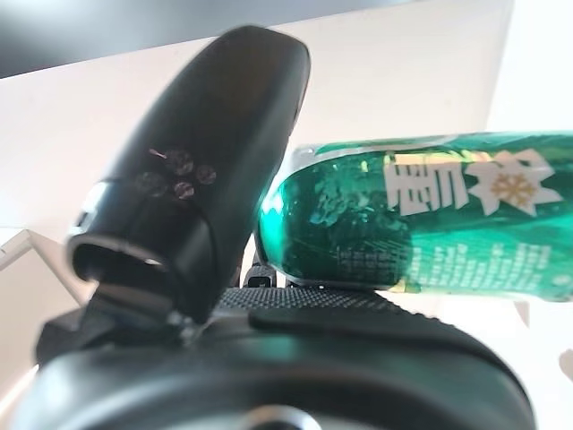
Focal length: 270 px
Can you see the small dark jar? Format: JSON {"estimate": false}
What distance separates point (324, 261) from the camera (millimetres)? Format: JSON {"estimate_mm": 99}
From where this photo was taken, how far away is point (414, 270) (millimetres)? Format: JSON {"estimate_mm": 92}
